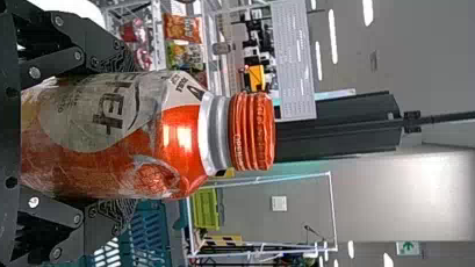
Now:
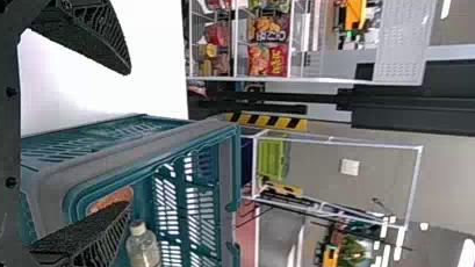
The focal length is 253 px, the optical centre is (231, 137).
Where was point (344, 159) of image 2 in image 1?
[273, 197]
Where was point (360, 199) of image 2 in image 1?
[294, 231]
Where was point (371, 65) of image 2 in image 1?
[277, 107]
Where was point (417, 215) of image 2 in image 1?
[342, 234]
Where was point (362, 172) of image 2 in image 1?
[290, 205]
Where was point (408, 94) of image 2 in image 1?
[309, 126]
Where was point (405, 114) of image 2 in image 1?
[311, 142]
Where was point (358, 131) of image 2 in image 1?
[279, 168]
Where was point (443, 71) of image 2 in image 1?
[328, 106]
